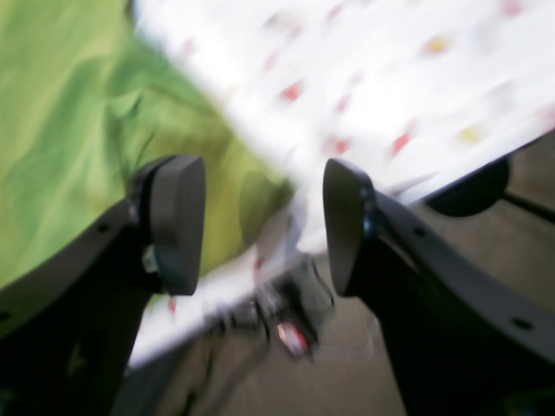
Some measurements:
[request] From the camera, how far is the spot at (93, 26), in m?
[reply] 0.17 m
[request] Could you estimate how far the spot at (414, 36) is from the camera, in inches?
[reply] 6 in
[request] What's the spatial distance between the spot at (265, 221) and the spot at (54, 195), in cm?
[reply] 14 cm
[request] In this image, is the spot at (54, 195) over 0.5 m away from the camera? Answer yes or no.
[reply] no
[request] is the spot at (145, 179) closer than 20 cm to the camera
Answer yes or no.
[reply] yes
